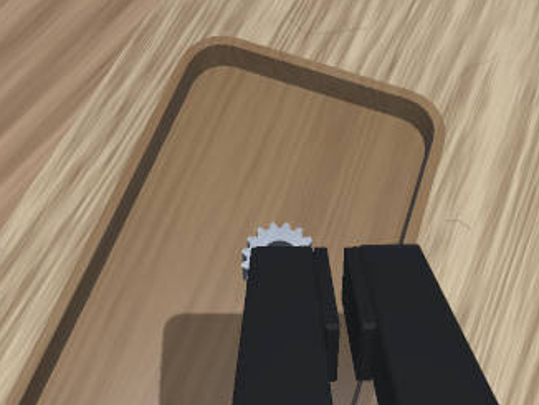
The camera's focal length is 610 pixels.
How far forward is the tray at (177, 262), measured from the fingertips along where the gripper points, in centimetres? 11.8 centimetres ahead.
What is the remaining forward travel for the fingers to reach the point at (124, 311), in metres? It's 0.103 metres.
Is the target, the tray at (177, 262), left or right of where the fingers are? From what I can see, left.
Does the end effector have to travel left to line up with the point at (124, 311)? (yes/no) Yes.
